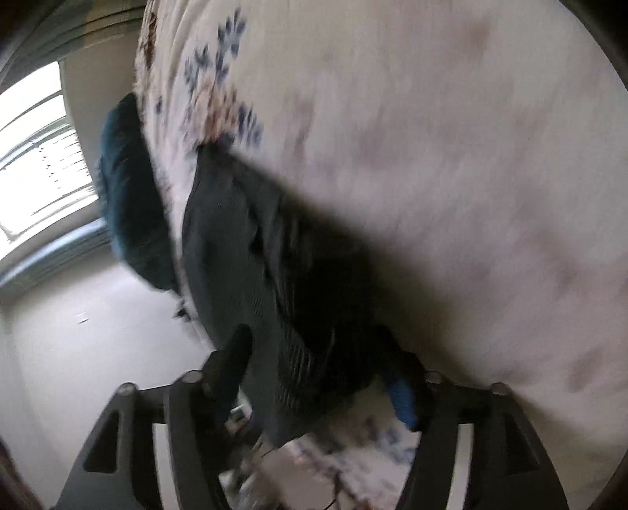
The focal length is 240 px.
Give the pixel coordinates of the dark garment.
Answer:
(275,267)

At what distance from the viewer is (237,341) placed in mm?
104

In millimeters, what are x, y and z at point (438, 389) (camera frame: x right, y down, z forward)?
(43, 44, 70)

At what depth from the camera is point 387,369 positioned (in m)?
0.091

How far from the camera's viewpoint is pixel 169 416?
55 millimetres

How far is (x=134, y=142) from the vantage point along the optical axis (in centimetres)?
62.6

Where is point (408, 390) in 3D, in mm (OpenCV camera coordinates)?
(32, 43, 73)

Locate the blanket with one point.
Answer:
(451,157)

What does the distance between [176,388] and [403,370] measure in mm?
85

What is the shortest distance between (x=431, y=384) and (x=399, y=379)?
1.3 centimetres

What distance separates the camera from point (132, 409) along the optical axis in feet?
0.185

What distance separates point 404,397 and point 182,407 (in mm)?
76

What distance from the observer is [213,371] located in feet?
0.263

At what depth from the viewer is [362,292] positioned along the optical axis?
0.350 feet

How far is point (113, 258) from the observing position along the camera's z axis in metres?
1.829

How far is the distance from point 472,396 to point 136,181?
0.954 m
